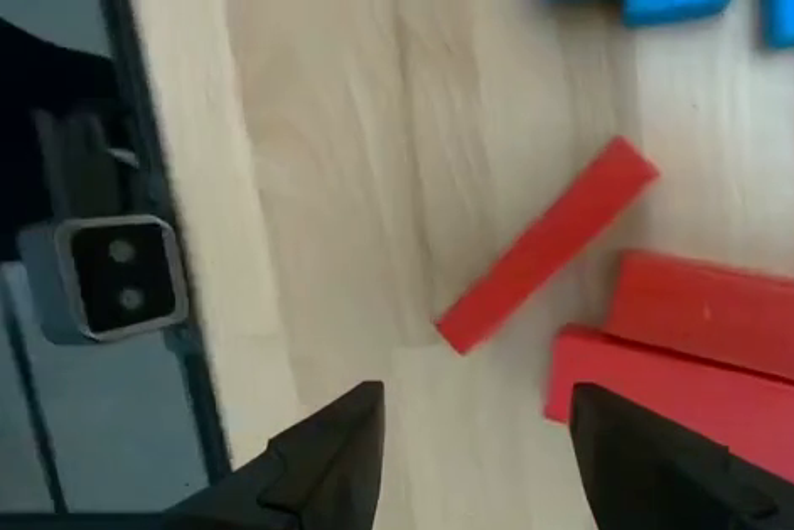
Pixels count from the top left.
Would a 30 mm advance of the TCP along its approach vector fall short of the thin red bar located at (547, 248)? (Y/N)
Y.
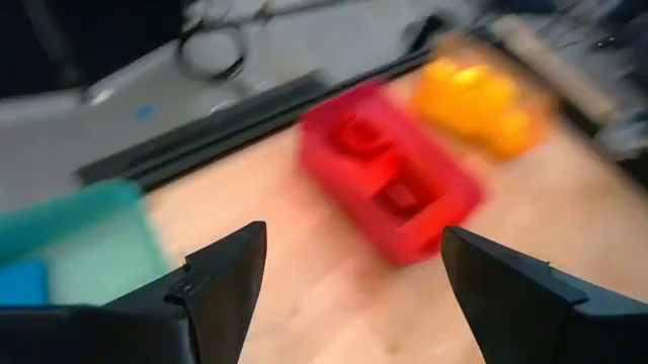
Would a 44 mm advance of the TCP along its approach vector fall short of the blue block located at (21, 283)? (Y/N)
Y.
